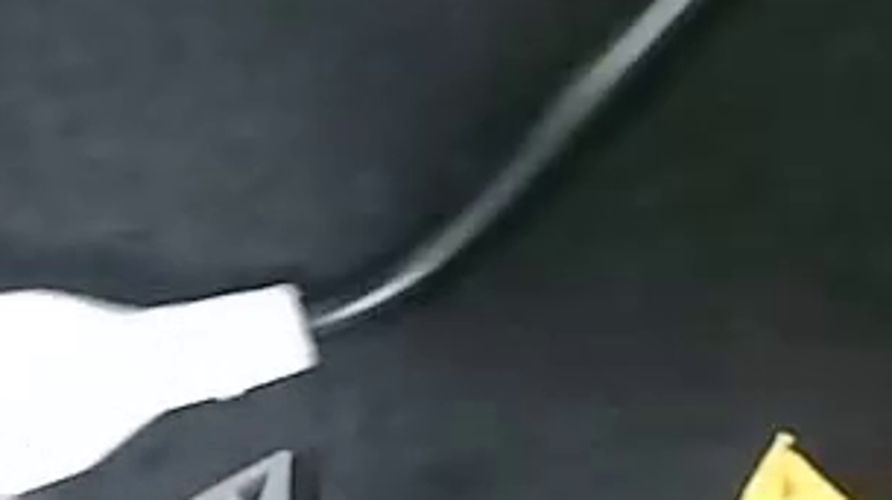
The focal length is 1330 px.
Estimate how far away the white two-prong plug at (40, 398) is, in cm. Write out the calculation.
Physical size ≈ 2.0 cm
Endpoints: (40, 290), (40, 486)
Apparent size = 486 - 290 = 196 px
Depth = focal length · physical size / apparent size = 1330 · 2.0 / 196 = 13.6 cm
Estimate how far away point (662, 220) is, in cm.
14.0
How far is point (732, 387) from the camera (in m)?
0.146
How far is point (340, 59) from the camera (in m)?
0.135
